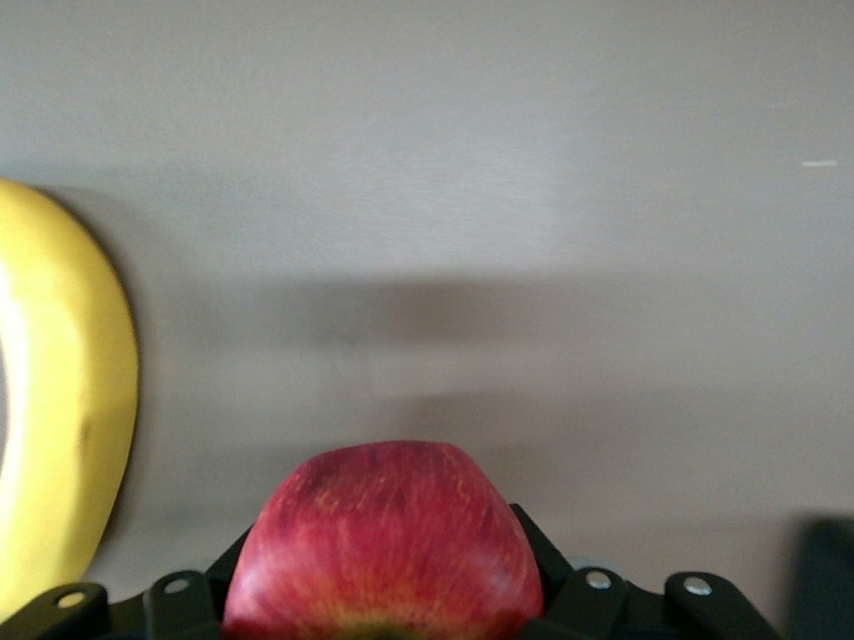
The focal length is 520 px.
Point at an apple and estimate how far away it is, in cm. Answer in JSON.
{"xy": [384, 535], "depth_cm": 9.5}
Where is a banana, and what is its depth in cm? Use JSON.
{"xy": [60, 402], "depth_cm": 18.5}
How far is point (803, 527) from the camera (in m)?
0.228
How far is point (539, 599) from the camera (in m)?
0.099
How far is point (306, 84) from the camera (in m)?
0.205
